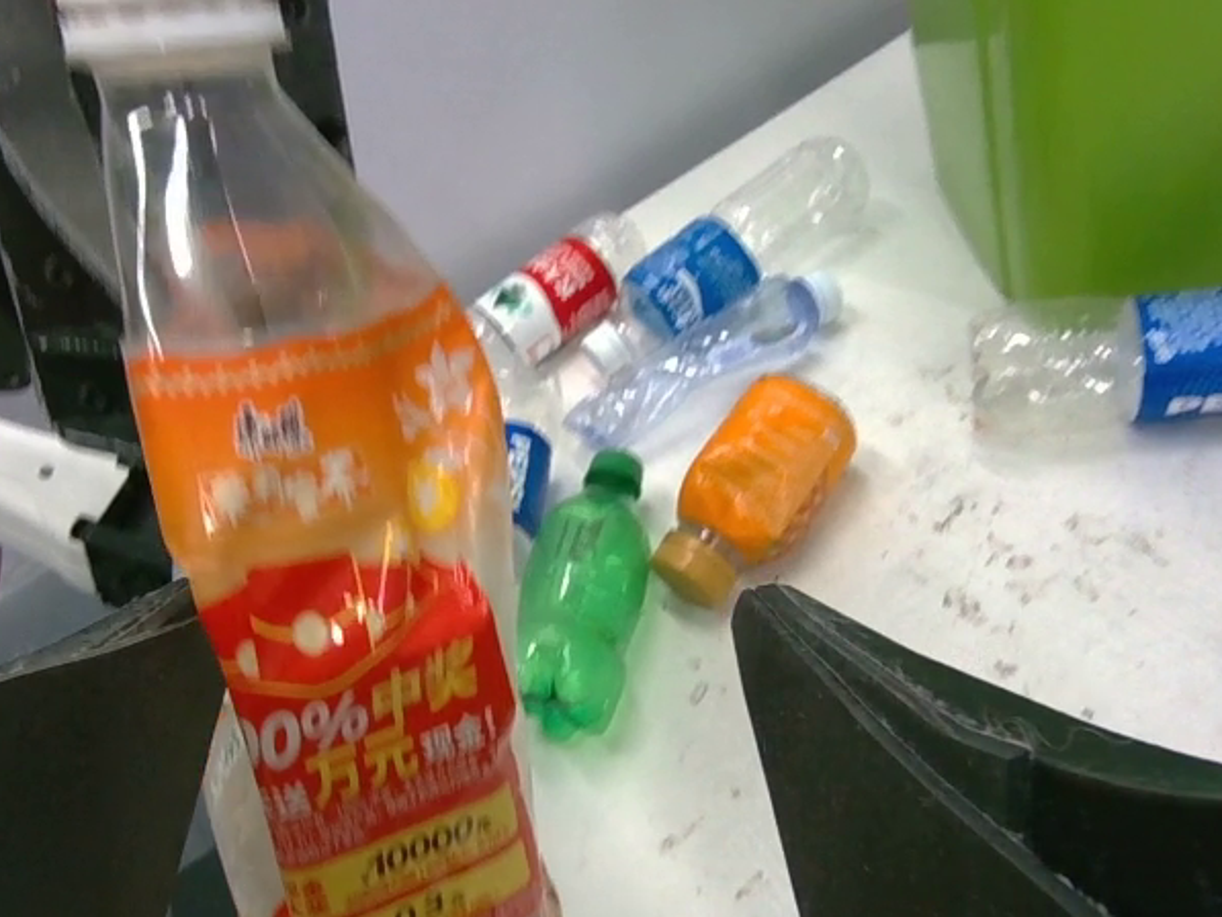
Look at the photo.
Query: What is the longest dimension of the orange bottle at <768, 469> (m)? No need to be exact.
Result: Somewhere around 0.12m.
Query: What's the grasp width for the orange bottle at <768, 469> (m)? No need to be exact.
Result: I'd estimate 0.06m.
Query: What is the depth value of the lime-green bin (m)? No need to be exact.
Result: The camera is 0.38m from the lime-green bin.
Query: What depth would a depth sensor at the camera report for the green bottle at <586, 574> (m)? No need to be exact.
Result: Close to 0.43m.
